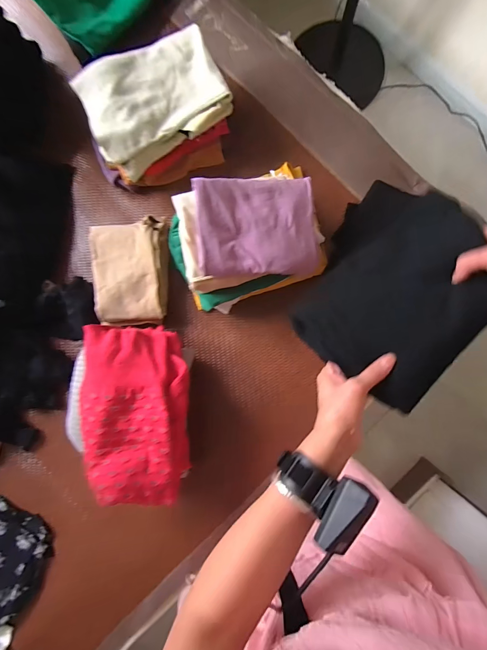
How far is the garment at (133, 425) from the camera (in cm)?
54.7
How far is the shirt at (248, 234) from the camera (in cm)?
53.3
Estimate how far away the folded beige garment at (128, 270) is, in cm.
64.6
